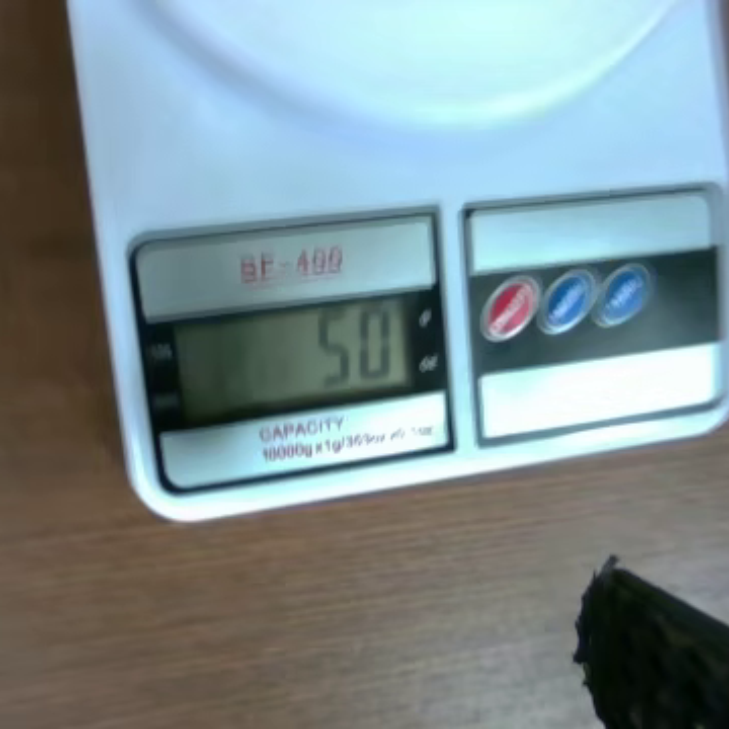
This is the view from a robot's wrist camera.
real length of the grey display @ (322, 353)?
2.0 in

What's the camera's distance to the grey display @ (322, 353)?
5.7 in

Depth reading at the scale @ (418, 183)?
5.7 in

